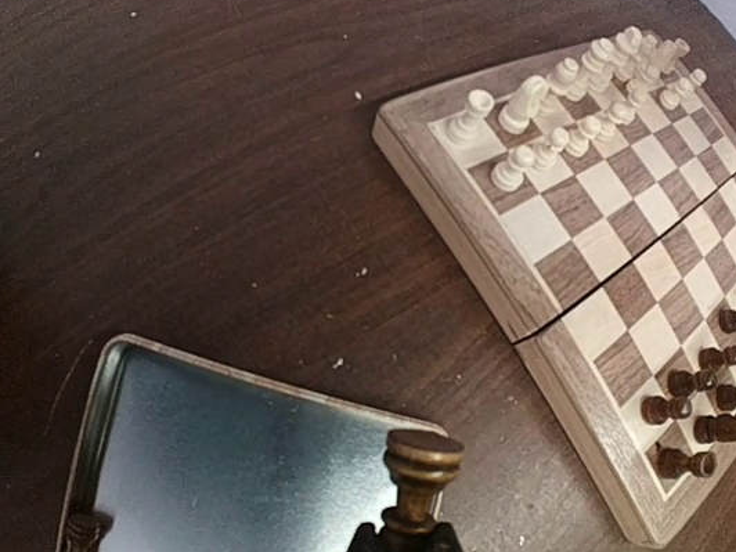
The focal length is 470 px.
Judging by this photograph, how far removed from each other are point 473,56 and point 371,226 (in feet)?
0.514

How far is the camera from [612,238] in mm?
236

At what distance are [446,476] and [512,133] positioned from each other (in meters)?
0.216

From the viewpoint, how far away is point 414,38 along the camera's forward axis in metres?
0.295

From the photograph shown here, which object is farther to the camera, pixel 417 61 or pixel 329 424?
pixel 417 61

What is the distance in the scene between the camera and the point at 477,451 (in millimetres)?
215

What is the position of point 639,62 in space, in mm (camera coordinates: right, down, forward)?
(185, -152, 263)

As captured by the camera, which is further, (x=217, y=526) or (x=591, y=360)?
(x=591, y=360)

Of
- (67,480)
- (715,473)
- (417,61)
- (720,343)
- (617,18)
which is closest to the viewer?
(67,480)

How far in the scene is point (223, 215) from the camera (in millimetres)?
234

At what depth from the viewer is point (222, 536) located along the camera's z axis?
184 mm

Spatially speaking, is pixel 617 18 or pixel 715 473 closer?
pixel 715 473

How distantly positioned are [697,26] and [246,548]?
2.076 feet

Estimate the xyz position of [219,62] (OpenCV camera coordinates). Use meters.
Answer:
(-0.095, -0.135, 0.265)

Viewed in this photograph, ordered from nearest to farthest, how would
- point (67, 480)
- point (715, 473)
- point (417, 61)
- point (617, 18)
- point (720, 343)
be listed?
point (67, 480), point (715, 473), point (720, 343), point (417, 61), point (617, 18)

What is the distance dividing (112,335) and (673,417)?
0.915ft

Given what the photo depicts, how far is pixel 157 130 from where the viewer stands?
244mm

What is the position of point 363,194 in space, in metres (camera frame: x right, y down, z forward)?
(-0.003, -0.044, 0.249)

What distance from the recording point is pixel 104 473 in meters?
0.184

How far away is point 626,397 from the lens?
20.7 centimetres

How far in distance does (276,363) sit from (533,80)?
0.190 m

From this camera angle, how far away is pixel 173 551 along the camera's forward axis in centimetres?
17.8

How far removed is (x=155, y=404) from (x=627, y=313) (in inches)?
9.58
